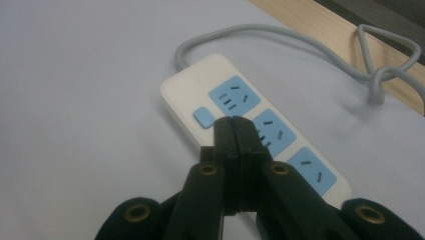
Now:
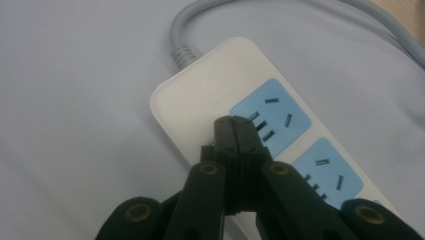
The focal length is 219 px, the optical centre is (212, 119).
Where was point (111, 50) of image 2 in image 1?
[137, 67]
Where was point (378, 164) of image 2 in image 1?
[321, 138]
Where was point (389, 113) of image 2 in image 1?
[328, 105]
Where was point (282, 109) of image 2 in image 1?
[241, 92]
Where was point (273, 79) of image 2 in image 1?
[236, 76]
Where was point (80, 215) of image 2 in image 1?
[110, 165]
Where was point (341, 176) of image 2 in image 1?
[281, 131]
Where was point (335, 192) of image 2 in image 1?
[276, 141]
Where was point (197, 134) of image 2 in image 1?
[188, 106]
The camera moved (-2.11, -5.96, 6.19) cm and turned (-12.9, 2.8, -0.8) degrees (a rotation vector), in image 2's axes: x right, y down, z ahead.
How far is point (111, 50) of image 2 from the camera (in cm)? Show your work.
In image 1: (137, 67)
Lens distortion: small
Without the rotation = (137, 67) rotated by (12.9, -2.8, 0.8) degrees = (119, 8)
Parallax in y = 8 - 50 = -42 px
Pixels from centre = 8 - 119 = -111 px
Depth = (focal length * move down - pixels from centre * move ahead) / parallax = (219 * (-5.96) - (-111) * 6.19) / (-42) = (-1305.24 - (-687.09)) / (-42) = -618.15 / (-42) = 14.7 cm
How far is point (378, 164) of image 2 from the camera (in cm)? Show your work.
In image 1: (321, 138)
Lens distortion: small
Without the rotation = (321, 138) rotated by (12.9, -2.8, 0.8) degrees = (309, 90)
Parallax in y = 90 - 164 = -74 px
Pixels from centre = 90 - 119 = -29 px
Depth = (focal length * move down - pixels from centre * move ahead) / parallax = (219 * (-5.96) - (-29) * 6.19) / (-74) = (-1305.24 - (-179.51)) / (-74) = -1125.73 / (-74) = 15.2 cm
